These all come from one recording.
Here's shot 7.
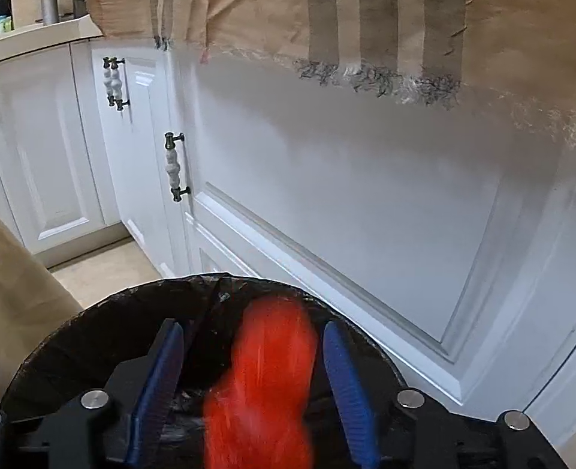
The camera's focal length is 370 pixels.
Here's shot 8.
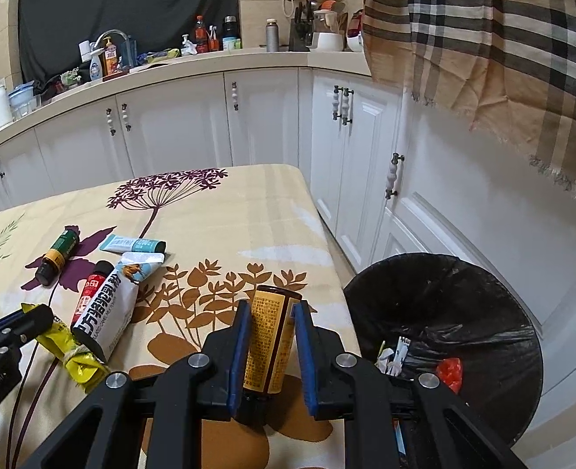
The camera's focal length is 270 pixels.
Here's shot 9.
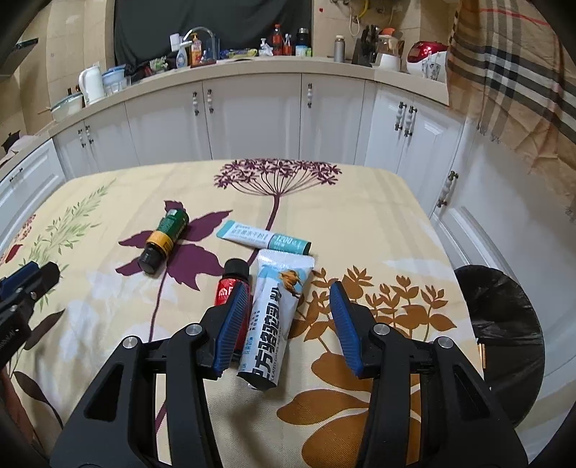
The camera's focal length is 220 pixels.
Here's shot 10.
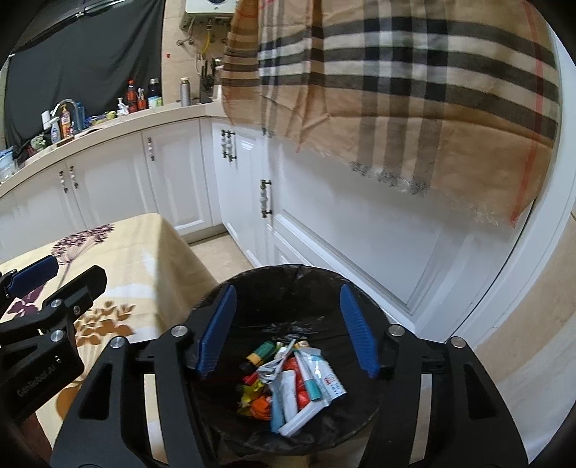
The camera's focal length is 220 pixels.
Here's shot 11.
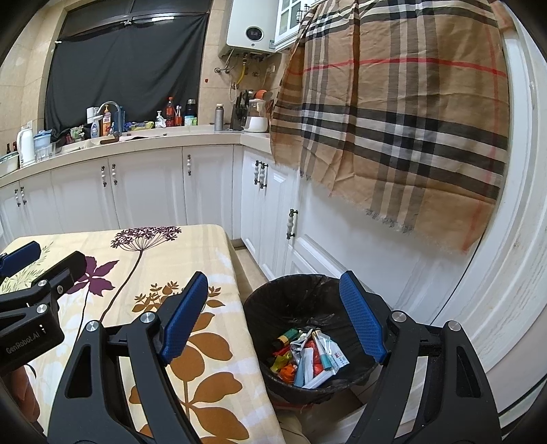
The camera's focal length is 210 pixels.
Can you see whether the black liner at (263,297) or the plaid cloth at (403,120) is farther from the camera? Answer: the black liner
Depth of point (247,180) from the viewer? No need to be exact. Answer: 115 cm
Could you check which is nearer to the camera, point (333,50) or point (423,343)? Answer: point (423,343)
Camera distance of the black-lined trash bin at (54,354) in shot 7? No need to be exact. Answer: 23 cm
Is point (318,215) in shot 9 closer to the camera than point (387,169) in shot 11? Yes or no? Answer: yes
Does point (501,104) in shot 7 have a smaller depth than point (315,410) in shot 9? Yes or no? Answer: no
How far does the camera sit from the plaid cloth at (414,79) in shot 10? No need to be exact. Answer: 16 cm
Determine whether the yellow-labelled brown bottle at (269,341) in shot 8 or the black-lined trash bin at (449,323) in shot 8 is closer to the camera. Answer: the yellow-labelled brown bottle
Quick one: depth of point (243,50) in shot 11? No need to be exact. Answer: 114 cm
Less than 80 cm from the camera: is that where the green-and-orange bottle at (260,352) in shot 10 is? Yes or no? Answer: yes
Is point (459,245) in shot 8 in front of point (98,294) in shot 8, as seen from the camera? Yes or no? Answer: no
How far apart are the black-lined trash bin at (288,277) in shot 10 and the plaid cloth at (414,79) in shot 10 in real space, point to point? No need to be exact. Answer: 32 cm
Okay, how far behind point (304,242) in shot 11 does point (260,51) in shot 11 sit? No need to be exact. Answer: 43 cm
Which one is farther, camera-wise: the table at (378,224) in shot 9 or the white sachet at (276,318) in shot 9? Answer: the table
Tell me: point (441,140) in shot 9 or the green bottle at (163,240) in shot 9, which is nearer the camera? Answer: the green bottle at (163,240) in shot 9
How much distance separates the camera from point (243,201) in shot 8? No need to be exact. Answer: 29 cm
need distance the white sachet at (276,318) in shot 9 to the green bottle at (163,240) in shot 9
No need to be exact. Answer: 12 cm
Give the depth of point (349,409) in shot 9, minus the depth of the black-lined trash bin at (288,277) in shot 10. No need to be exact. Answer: -25 cm
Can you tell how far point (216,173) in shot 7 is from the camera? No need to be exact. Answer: 49 cm
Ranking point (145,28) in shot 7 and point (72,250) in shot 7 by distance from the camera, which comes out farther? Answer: point (72,250) in shot 7
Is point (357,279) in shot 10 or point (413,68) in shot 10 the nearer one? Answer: point (413,68) in shot 10
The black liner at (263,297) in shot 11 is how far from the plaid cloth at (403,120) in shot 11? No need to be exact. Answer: 43 cm
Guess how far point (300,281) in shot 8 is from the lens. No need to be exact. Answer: 20 cm
